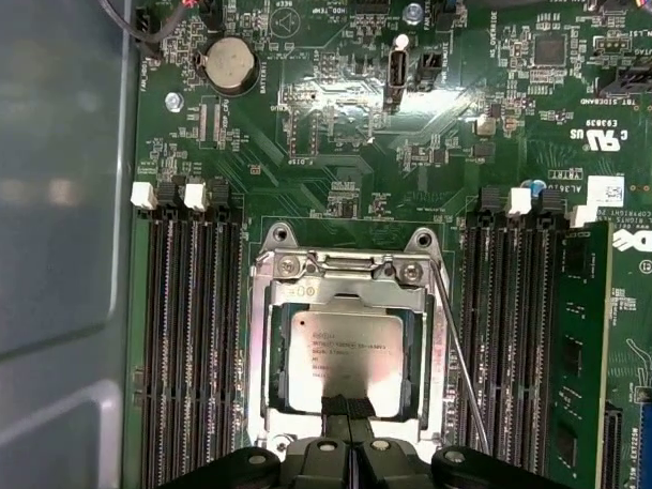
Which has the lower depth value, the point at (468, 356) or the point at (59, 134)?
A. the point at (468, 356)
B. the point at (59, 134)
Answer: B. the point at (59, 134)
Which has the lower depth value, the point at (240, 456) or the point at (191, 59)?
A. the point at (191, 59)
B. the point at (240, 456)
Answer: B. the point at (240, 456)
What's the camera depth reading for the point at (439, 414)?
A. 0.161m
B. 0.102m
Answer: A. 0.161m
Let me know the depth of the point at (82, 23).
A. 0.207m
B. 0.144m
C. 0.101m
D. 0.296m
Answer: B. 0.144m
Q: distance between the point at (468, 356) and the point at (439, 414)?
A. 0.025m
B. 0.005m
C. 0.054m
D. 0.012m
Answer: A. 0.025m
What's the distance to the point at (494, 171) from the camera position?
A. 0.162m
B. 0.330m
Answer: A. 0.162m
Let me check the distance from the point at (494, 171) to the point at (240, 456).
A. 0.131m
B. 0.523m
C. 0.208m
D. 0.330m
Answer: A. 0.131m
